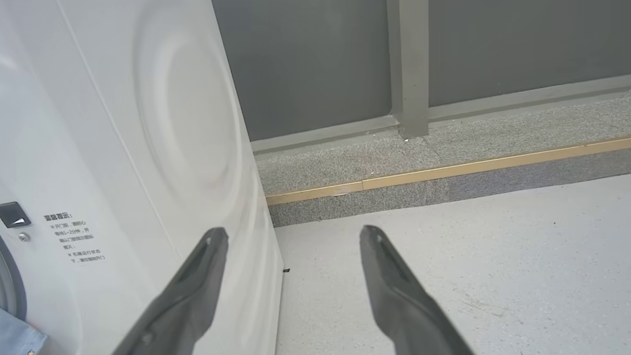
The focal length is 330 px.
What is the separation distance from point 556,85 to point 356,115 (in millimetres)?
741

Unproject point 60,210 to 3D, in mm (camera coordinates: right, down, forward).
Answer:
(-194, 24, 237)

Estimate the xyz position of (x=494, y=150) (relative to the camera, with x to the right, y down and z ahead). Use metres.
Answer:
(0.536, -0.079, 1.037)

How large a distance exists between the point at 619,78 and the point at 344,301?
4.351 feet

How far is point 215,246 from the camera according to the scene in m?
0.097

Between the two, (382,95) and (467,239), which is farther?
(382,95)

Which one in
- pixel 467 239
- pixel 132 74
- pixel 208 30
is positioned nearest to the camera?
pixel 132 74

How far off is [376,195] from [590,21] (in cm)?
96.9

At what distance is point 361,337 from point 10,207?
0.619 m

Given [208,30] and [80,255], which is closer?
[80,255]

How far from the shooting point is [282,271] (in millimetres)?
876

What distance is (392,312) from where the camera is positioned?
0.084 metres

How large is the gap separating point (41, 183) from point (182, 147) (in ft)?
0.567

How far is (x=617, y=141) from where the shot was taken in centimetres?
97.4

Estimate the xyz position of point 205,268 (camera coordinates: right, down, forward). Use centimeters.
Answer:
(-3.0, 2.5, 8.7)

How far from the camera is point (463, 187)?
1017mm

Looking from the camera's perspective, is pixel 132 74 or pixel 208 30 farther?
pixel 208 30

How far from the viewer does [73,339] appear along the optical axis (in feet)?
1.050

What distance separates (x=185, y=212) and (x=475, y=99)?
1.243m

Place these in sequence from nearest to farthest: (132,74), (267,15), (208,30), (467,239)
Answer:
(132,74), (208,30), (467,239), (267,15)

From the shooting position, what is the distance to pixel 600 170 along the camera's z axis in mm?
1005

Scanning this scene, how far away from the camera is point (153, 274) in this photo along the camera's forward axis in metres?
0.279

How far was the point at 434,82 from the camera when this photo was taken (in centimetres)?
127.2
